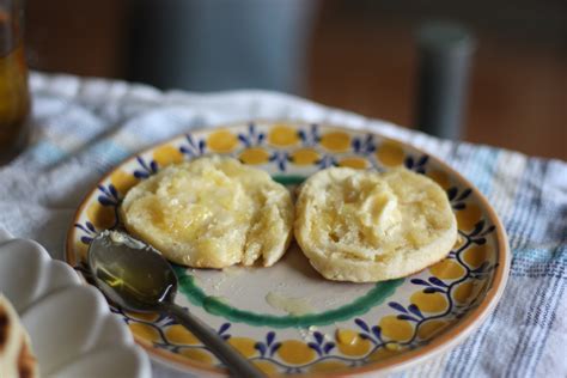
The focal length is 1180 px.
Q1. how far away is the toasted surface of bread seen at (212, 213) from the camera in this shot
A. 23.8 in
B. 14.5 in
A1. A

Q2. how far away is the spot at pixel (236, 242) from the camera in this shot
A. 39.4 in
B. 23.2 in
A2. B

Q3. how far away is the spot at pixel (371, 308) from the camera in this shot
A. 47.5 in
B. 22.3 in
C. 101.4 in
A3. B

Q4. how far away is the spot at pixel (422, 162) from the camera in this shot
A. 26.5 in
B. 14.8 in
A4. A

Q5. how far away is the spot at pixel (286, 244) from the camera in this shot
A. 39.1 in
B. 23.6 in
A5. B

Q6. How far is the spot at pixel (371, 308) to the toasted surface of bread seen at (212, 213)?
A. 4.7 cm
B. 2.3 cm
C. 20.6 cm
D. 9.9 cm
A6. D

